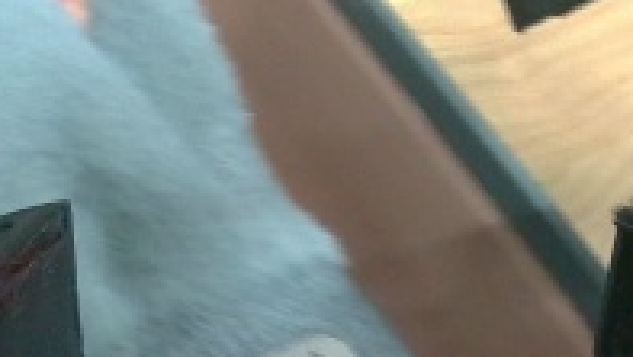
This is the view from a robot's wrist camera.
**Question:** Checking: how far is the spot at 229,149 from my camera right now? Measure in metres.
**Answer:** It's about 0.178 metres away.

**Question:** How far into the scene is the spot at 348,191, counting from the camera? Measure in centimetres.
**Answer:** It's about 21.1 centimetres away.

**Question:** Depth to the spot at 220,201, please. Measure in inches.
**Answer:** Roughly 6.5 inches.

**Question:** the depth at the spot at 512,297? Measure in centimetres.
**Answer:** Around 17.4 centimetres.

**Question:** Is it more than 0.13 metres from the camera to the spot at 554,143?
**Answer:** yes

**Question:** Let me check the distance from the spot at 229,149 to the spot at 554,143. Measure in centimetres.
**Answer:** Best guess: 19.1 centimetres.

